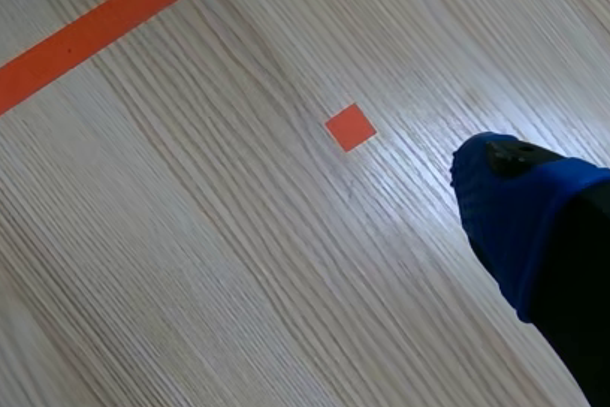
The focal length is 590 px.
<question>need width of the small orange square at column 349, row 126</question>
<answer>0.8 inches</answer>
<question>Looking at this photo, what's the depth of the small orange square at column 349, row 126?</question>
<answer>12.0 inches</answer>
